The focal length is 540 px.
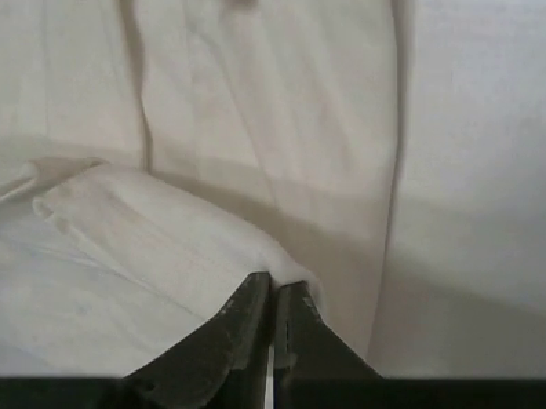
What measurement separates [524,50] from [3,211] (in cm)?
22.4

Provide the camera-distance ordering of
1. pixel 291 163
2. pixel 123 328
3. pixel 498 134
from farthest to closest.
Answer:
pixel 123 328
pixel 291 163
pixel 498 134

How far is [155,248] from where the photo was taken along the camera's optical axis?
0.664ft

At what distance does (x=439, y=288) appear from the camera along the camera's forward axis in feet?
0.657

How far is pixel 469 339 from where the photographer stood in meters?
0.197

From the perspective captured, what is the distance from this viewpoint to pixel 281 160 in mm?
214

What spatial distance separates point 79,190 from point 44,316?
0.311 ft

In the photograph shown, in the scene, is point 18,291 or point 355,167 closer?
point 355,167

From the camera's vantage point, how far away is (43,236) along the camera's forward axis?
0.820ft

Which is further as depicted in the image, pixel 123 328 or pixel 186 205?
pixel 123 328

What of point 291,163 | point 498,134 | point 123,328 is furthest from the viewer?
point 123,328

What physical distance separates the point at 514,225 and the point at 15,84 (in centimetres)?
26.0

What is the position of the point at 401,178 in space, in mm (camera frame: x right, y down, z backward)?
(48, -10, -202)

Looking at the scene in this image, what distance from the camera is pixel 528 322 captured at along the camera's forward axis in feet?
0.605

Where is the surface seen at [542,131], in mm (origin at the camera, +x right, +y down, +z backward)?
(88, -24, -173)

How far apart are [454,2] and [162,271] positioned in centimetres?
13.9

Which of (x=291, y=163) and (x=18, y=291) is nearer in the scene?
(x=291, y=163)

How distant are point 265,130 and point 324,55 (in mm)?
37

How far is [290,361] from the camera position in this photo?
0.087 meters

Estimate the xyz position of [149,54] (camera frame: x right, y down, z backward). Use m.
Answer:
(-0.055, -0.067, -0.248)

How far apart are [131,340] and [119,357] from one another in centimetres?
1.6

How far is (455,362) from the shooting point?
0.201 metres

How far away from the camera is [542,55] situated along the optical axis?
0.170 m
